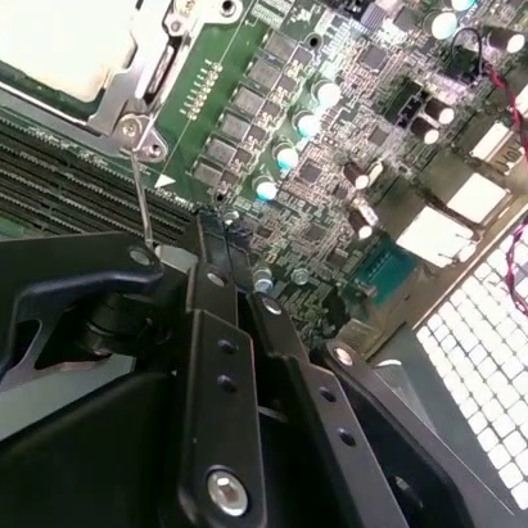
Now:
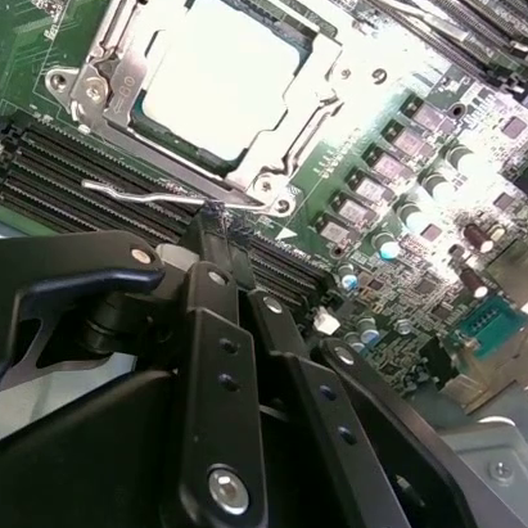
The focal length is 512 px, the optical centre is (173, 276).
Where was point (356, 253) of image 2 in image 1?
[239, 199]
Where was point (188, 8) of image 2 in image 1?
out of view
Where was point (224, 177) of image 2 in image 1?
[87, 121]
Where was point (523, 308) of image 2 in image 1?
[398, 242]
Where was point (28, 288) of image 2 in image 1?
on the gripper
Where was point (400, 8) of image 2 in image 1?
out of view
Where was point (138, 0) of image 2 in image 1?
out of view
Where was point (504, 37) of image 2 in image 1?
out of view
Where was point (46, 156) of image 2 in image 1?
out of view
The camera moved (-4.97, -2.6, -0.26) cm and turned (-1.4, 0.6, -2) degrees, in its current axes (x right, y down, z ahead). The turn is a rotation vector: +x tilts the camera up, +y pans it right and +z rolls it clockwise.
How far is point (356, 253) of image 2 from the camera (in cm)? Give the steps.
In image 1: (239, 199)
Lens distortion: small
Without the rotation = (239, 199) rotated by (1.4, -0.6, 2) degrees = (237, 189)
Shift in x = 237 - 356 = -119 px
Pixels from centre = 237 - 173 = 64 px
Depth = (focal length * move right - pixels from centre * move ahead) / shift = (512 * (-4.97) - 64 * (-0.26)) / (-119) = (-2544.64 - (-16.64)) / (-119) = -2528 / (-119) = 21.2 cm
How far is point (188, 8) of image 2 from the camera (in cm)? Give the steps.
In image 1: out of view, so can't triangulate
Depth ~ 15.6 cm
